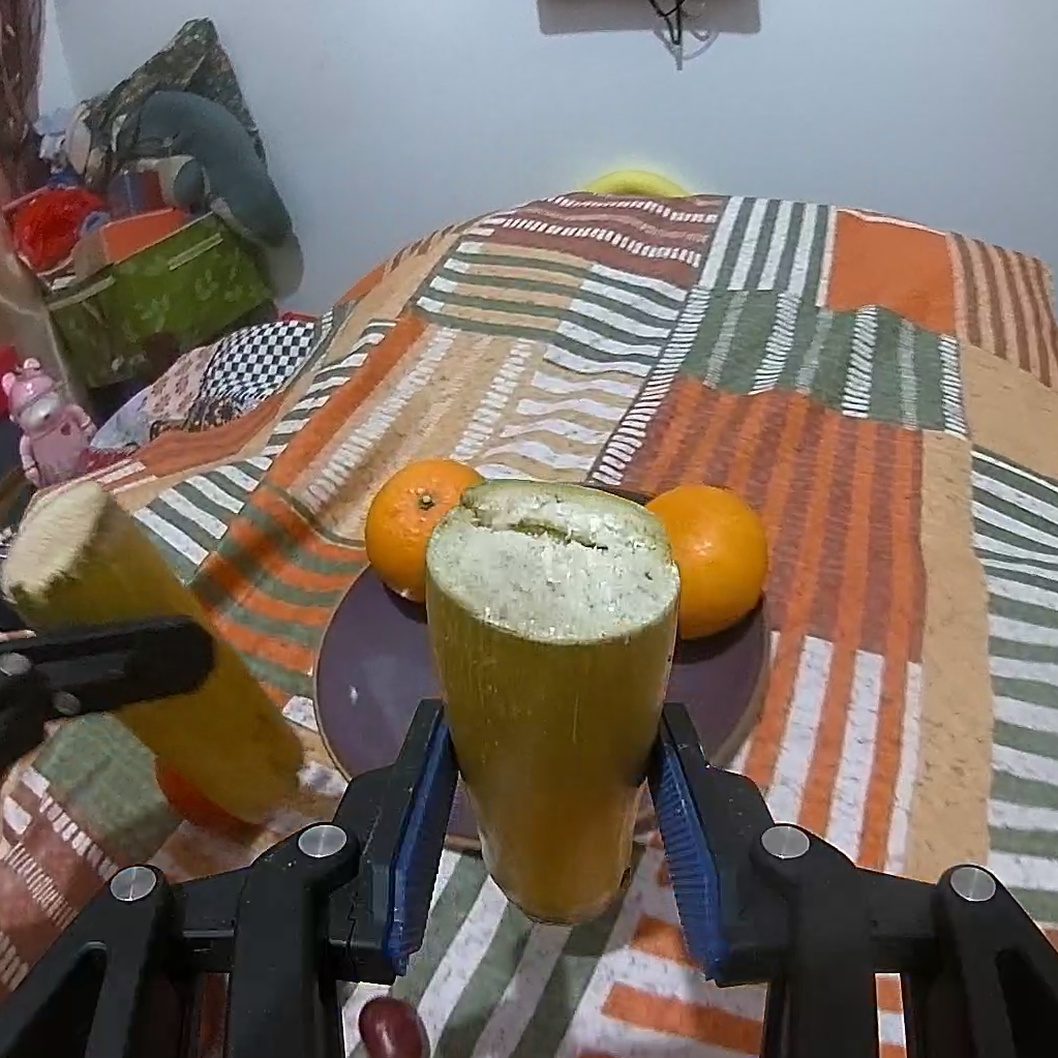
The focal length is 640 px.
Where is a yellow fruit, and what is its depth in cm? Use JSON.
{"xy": [717, 537], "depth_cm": 23.8}
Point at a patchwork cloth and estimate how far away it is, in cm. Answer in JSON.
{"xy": [975, 695], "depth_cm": 22.0}
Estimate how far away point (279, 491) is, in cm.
34.6
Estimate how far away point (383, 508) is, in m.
0.283
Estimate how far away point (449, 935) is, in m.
0.188
